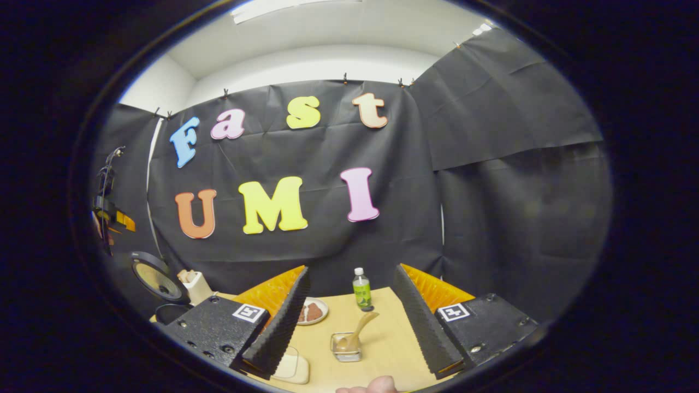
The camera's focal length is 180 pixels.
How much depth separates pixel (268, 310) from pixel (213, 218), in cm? 69.1 cm.
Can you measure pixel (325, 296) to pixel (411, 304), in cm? 94.9 cm.
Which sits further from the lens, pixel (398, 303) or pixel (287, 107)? Pixel (287, 107).
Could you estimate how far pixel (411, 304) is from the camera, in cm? 9.1 cm.
